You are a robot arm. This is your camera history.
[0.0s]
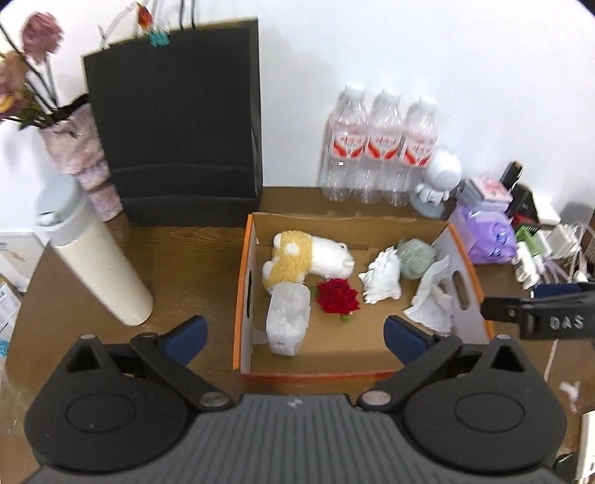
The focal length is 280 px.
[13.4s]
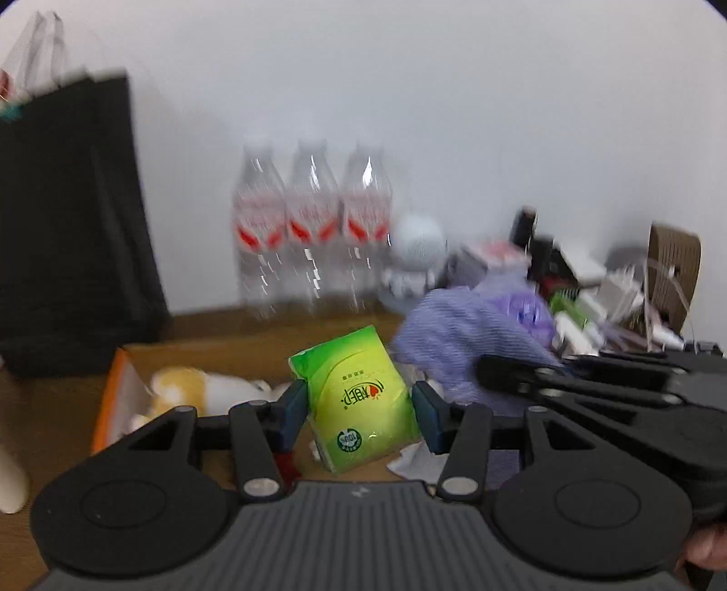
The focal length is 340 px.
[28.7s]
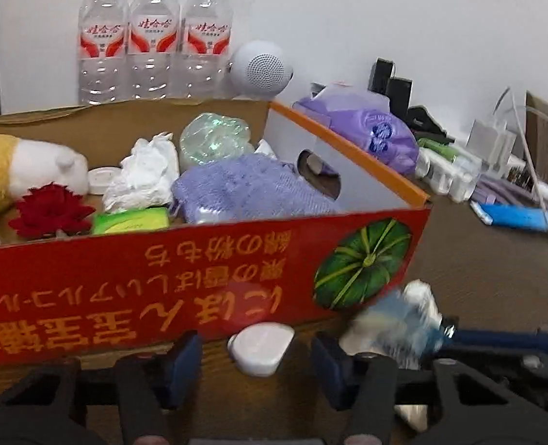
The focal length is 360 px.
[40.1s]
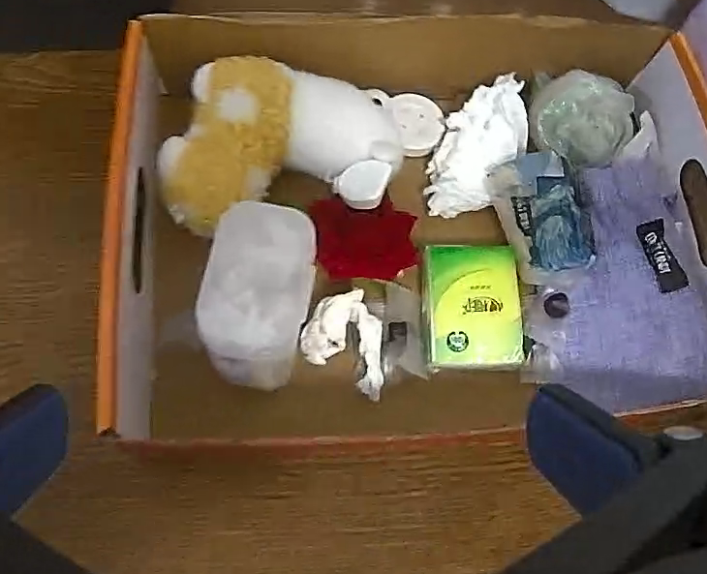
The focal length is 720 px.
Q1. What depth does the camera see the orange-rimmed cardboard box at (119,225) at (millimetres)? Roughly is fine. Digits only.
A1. 316

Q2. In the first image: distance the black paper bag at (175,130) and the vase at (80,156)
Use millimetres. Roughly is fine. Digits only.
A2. 189

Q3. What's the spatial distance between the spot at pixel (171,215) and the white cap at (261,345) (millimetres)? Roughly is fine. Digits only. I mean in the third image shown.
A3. 131

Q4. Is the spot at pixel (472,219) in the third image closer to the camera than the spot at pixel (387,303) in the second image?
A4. Yes.

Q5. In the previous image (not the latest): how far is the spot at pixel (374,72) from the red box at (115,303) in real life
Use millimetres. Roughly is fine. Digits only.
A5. 553

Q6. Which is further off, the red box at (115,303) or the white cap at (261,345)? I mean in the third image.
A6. white cap

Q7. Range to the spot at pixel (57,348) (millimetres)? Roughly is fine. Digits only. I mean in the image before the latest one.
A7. 132

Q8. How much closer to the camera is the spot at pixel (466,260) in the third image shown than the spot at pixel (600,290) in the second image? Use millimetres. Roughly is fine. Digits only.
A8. 201

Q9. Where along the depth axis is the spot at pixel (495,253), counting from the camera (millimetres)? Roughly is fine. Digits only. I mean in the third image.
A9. 302

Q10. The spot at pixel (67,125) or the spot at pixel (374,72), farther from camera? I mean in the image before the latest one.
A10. spot at pixel (374,72)

